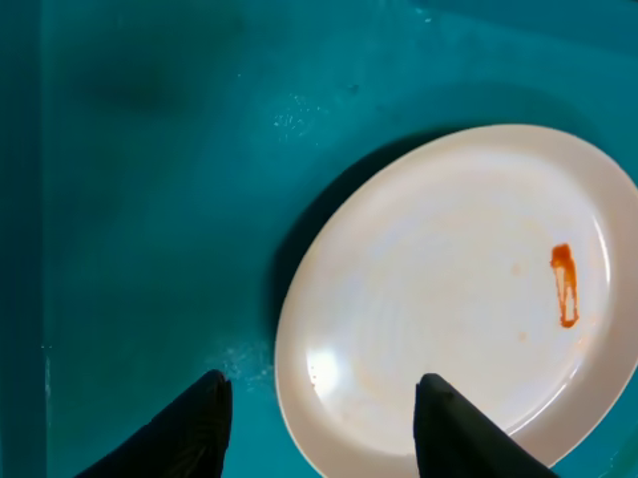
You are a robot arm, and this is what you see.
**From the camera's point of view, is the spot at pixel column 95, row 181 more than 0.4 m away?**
No

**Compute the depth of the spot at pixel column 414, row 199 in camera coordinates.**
Close to 0.180 m.

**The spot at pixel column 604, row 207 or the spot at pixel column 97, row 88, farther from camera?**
The spot at pixel column 604, row 207.

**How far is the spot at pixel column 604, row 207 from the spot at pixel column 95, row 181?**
Straight line: 0.220 m.

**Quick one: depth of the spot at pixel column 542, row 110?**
That's 0.189 m.

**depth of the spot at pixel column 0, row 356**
About 0.159 m.

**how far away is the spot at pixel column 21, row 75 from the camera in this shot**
Approximately 0.142 m.

